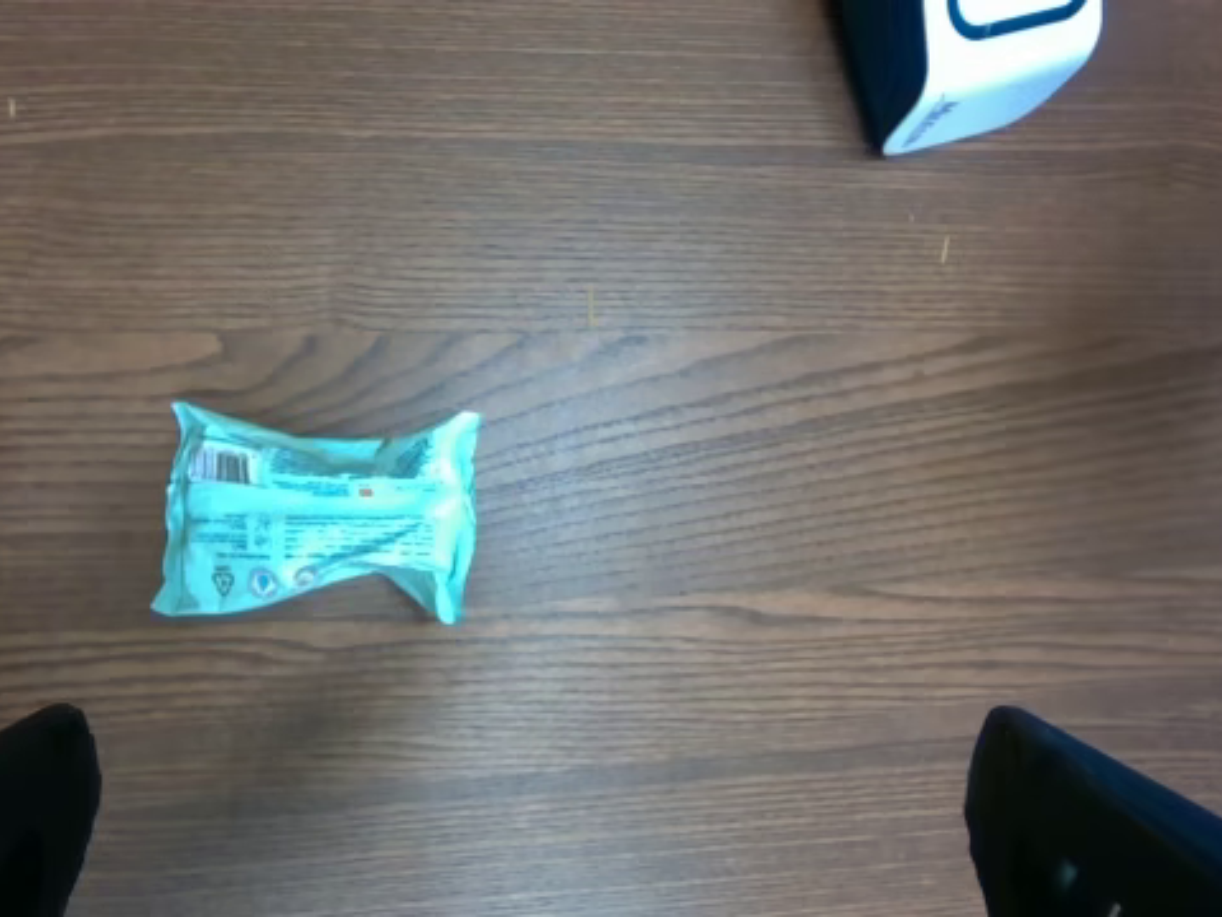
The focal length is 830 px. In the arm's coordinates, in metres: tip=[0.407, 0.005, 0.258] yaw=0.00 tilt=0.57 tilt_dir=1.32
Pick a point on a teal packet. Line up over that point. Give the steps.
Teal packet: at (299, 513)
Where the gripper would land: (422, 603)
Gap right in the image ~ -0.049 m
Gap up in the image ~ 0.035 m
Image right, in the arm's axes = (cos(yaw), sin(yaw)) = (cos(0.00), sin(0.00)) = (1.000, 0.000)
Image up, in the arm's axes = (-sin(yaw), cos(yaw)) = (0.000, 1.000)
Move = gap right * image right + gap up * image up = -0.049 * (1.000, 0.000) + 0.035 * (0.000, 1.000) = (-0.049, 0.035) m
Goal = tip + move = (0.407, 0.005) + (-0.049, 0.035) = (0.358, 0.040) m
Distance to move = sqrt((-0.049)**2 + 0.035**2) = 0.060 m
Lined up before the move (within 0.02 m)? 0.060 >= 0.02, so no
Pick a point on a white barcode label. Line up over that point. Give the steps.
White barcode label: at (220, 462)
Where the gripper would land: (422, 603)
Gap right in the image ~ -0.080 m
Gap up in the image ~ 0.054 m
Image right, in the arm's axes = (cos(yaw), sin(yaw)) = (cos(0.00), sin(0.00)) = (1.000, 0.000)
Image up, in the arm's axes = (-sin(yaw), cos(yaw)) = (0.000, 1.000)
Move = gap right * image right + gap up * image up = -0.080 * (1.000, 0.000) + 0.054 * (0.000, 1.000) = (-0.080, 0.054) m
Goal = tip + move = (0.407, 0.005) + (-0.080, 0.054) = (0.327, 0.059) m
Distance to move = sqrt((-0.080)**2 + 0.054**2) = 0.097 m
Lined up before the move (within 0.02 m)? 0.097 >= 0.02, so no
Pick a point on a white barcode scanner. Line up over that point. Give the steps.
White barcode scanner: at (961, 62)
Where the gripper would land: (422, 603)
Gap right in the image ~ 0.219 m
Gap up in the image ~ 0.229 m
Image right, in the arm's axes = (cos(yaw), sin(yaw)) = (cos(0.00), sin(0.00)) = (1.000, 0.000)
Image up, in the arm's axes = (-sin(yaw), cos(yaw)) = (0.000, 1.000)
Move = gap right * image right + gap up * image up = 0.219 * (1.000, 0.000) + 0.229 * (0.000, 1.000) = (0.219, 0.229) m
Goal = tip + move = (0.407, 0.005) + (0.219, 0.229) = (0.626, 0.234) m
Distance to move = sqrt(0.219**2 + 0.229**2) = 0.317 m
Lined up before the move (within 0.02 m)? 0.317 >= 0.02, so no
